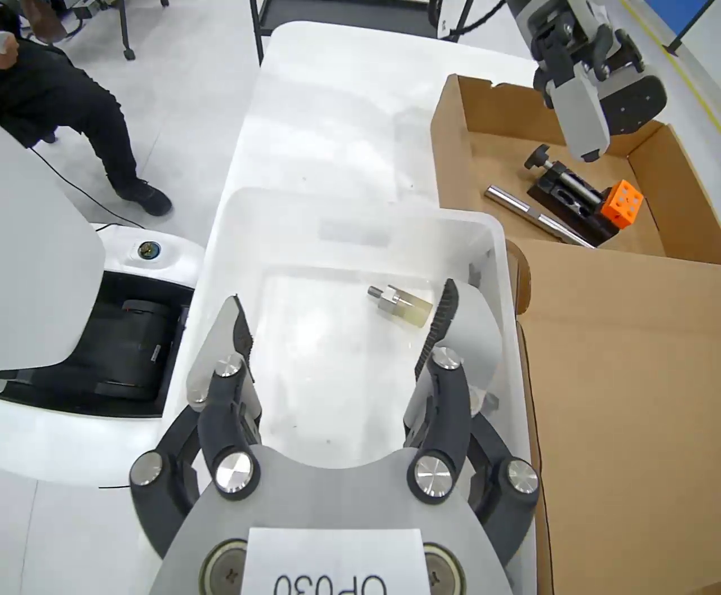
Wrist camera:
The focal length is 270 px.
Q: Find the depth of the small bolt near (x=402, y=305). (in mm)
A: 255 mm
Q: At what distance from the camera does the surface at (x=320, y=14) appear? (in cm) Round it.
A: 108 cm
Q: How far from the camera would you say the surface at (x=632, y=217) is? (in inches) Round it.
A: 11 in
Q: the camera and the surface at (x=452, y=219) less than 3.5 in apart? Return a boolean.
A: false
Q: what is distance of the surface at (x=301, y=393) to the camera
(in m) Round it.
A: 0.24 m
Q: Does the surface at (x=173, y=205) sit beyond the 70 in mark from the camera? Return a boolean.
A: false
